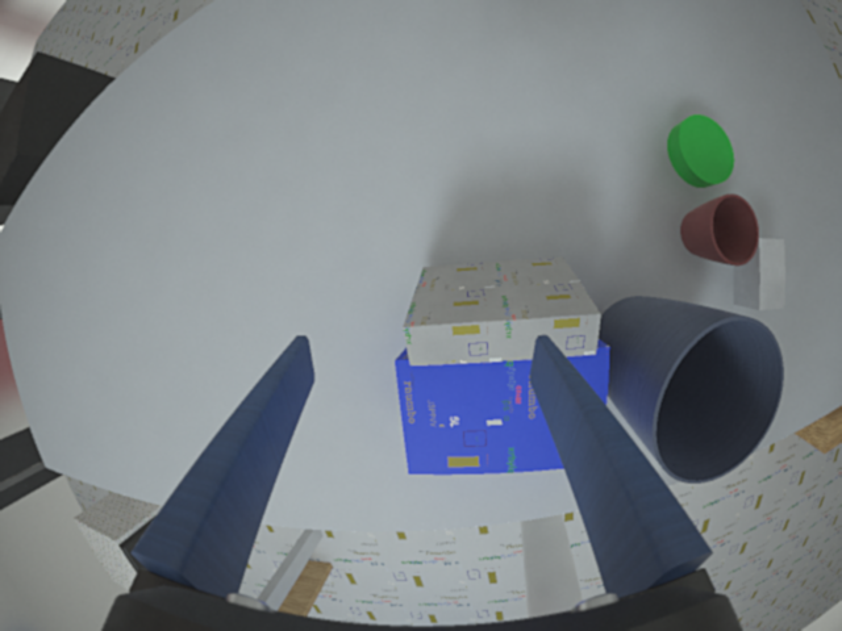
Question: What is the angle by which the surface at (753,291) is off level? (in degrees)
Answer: 89 degrees.

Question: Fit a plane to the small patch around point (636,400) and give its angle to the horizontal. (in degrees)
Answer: 90 degrees.

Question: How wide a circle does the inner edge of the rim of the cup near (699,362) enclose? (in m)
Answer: 0.094m.

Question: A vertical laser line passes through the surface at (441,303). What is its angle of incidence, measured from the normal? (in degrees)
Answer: 70 degrees.

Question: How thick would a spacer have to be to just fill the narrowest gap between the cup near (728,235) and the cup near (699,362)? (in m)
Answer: 0.045m.

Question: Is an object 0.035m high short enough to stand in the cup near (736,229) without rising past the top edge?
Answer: Yep.

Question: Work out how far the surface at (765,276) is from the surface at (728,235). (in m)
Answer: 0.050m.

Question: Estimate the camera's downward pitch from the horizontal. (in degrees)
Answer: 77 degrees.

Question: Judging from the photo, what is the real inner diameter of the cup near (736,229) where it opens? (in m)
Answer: 0.051m.

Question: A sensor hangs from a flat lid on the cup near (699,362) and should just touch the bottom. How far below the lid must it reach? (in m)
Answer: 0.136m.

